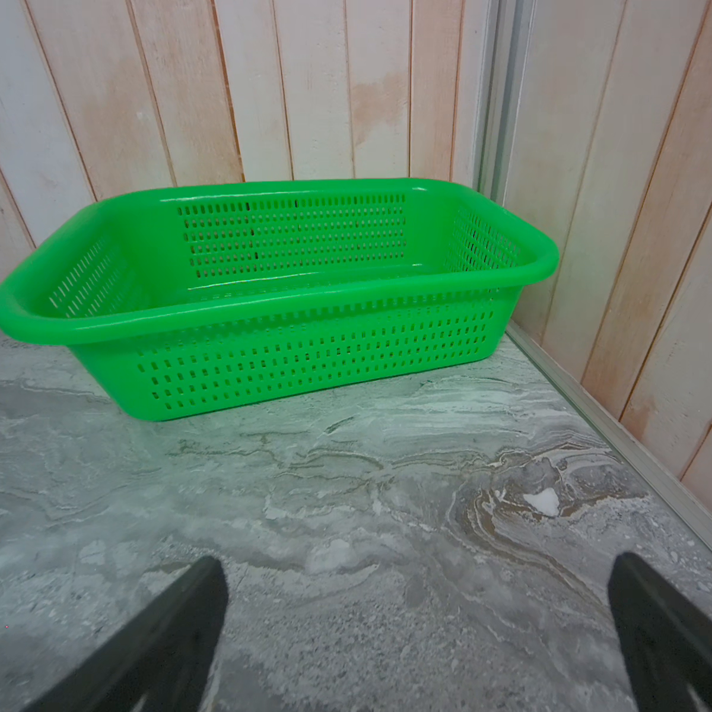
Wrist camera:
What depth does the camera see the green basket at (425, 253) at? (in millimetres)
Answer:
491 mm
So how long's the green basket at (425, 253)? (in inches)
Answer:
13.9 in
